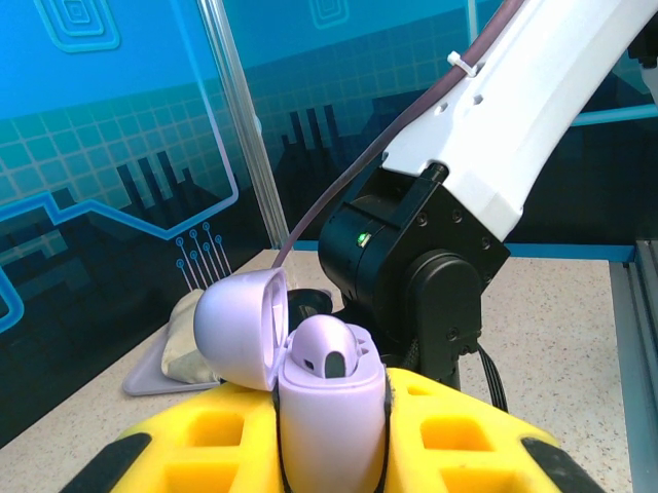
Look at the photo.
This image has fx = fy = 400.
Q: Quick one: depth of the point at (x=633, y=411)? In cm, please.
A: 38.8 centimeters
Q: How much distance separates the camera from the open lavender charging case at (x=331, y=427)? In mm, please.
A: 68 millimeters
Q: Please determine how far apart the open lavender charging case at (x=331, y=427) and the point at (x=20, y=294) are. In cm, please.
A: 65.9 centimeters
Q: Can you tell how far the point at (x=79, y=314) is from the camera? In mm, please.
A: 628 millimeters
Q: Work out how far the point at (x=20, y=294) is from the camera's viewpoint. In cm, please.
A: 56.0 centimeters
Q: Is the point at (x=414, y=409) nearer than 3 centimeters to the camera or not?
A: no
